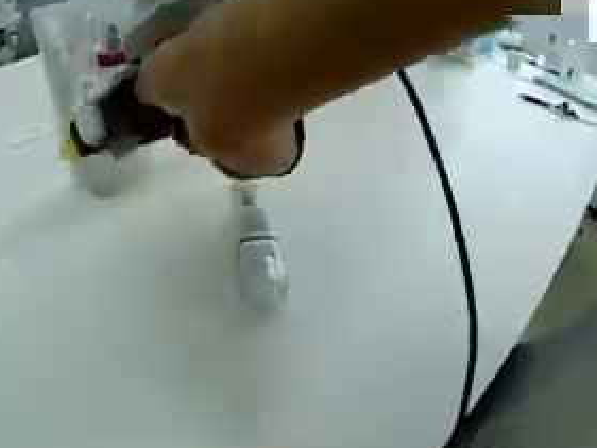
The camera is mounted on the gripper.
Input: Could you check which is nearer to the camera, pixel (x=419, y=143) or pixel (x=219, y=262)?
[a] pixel (x=419, y=143)
[b] pixel (x=219, y=262)
Output: [b] pixel (x=219, y=262)
Input: Determine whether pixel (x=553, y=345) or pixel (x=330, y=236) is closer to the camera.
[a] pixel (x=330, y=236)
[b] pixel (x=553, y=345)
Output: [b] pixel (x=553, y=345)
Input: what's the gap in depth from pixel (x=357, y=417) to pixel (x=292, y=253)
[a] 2in
[b] 3in
[c] 5in
Output: [c] 5in
